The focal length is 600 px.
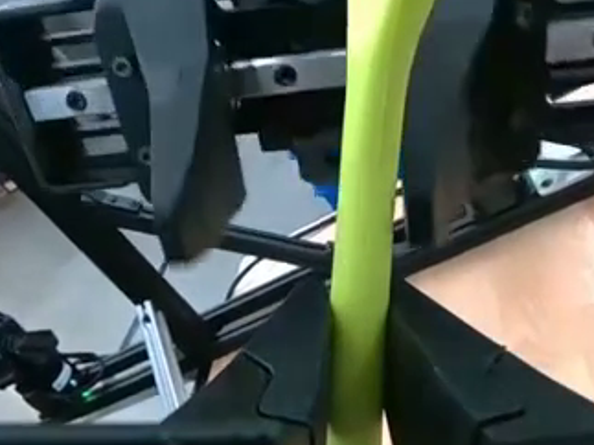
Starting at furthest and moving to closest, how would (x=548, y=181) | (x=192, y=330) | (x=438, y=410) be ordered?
(x=192, y=330), (x=548, y=181), (x=438, y=410)

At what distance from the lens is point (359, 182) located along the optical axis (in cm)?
8.8

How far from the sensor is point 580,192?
0.522 metres

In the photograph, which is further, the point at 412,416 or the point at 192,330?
the point at 192,330

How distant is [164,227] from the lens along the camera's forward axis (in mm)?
95

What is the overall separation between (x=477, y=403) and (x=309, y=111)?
0.383 feet

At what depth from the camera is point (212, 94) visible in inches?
5.16

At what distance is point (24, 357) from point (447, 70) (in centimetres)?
76.1

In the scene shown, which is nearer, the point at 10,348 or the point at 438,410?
the point at 438,410

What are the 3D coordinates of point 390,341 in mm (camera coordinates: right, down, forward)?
(14, 17, 88)

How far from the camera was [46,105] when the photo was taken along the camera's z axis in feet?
0.562

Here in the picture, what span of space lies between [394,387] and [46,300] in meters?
3.963

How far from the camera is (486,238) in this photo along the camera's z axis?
0.559 m

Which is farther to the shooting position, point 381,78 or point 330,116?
point 330,116

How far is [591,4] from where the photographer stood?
0.489ft

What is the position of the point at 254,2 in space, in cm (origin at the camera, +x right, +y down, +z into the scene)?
(-1.1, -5.9, 15.9)

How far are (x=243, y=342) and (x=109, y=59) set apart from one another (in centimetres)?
54.6

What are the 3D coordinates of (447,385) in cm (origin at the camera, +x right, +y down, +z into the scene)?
(1.7, 1.8, 6.8)

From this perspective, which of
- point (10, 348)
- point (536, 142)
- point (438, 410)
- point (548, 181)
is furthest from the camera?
point (10, 348)

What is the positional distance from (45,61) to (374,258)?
13.3 centimetres

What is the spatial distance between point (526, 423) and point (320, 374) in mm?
23

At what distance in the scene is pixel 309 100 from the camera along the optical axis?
0.541ft

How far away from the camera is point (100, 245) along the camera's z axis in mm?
607
